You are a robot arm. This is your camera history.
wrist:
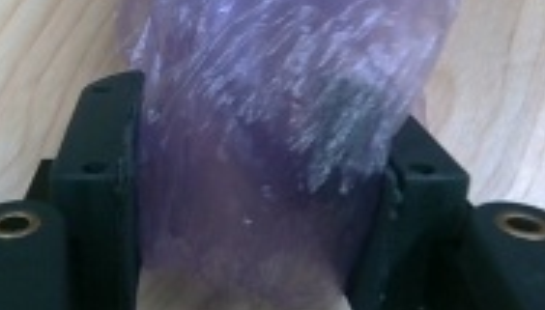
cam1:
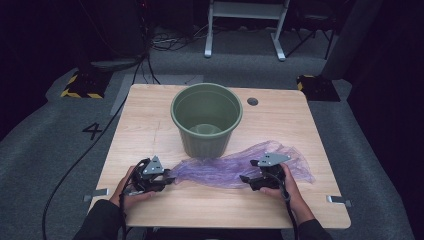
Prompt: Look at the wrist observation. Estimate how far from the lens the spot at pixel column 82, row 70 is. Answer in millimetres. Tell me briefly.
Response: 117 millimeters or so.

